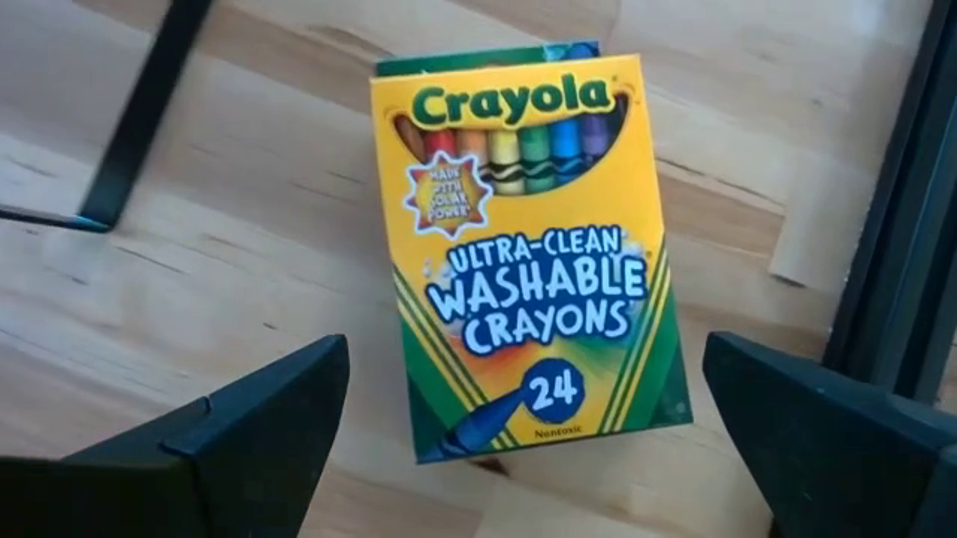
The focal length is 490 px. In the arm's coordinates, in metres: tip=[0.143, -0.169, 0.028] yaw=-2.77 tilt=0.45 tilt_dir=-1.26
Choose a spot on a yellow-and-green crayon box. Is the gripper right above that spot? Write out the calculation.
Yellow-and-green crayon box: pixel (522, 256)
Where the gripper would land: (527, 350)
Gap right in the picture: about 0.000 m
Gap up in the picture: about 0.024 m
Picture right, in the arm's axes = (cos(yaw), sin(yaw)) = (cos(-2.77), sin(-2.77)) = (-0.932, -0.363)
Picture up, in the arm's axes = (-sin(yaw), cos(yaw)) = (0.363, -0.932)
Move = gap right * picture right + gap up * picture up = 0.000 * (-0.932, -0.363) + 0.024 * (0.363, -0.932) = (0.009, -0.022) m
Target = tip + move = (0.143, -0.169) + (0.009, -0.022) = (0.152, -0.191) m
Length of the move = sqrt(0.009^2 + (-0.022)^2) = 0.024 m
Lined up (within 0.02 m)? 0.024 >= 0.02, so no
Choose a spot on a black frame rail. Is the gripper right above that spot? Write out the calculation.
Black frame rail: pixel (897, 195)
Where the gripper would land: (527, 350)
Gap right in the picture: about 0.125 m
Gap up in the picture: about 0.048 m
Picture right, in the arm's axes = (cos(yaw), sin(yaw)) = (cos(-2.77), sin(-2.77)) = (-0.932, -0.363)
Picture up, in the arm's axes = (-sin(yaw), cos(yaw)) = (0.363, -0.932)
Move = gap right * picture right + gap up * picture up = 0.125 * (-0.932, -0.363) + 0.048 * (0.363, -0.932) = (-0.099, -0.090) m
Target = tip + move = (0.143, -0.169) + (-0.099, -0.090) = (0.044, -0.259) m
Length of the move = sqrt((-0.099)^2 + (-0.090)^2) = 0.134 m
Lined up (within 0.02 m)? 0.134 >= 0.02, so no
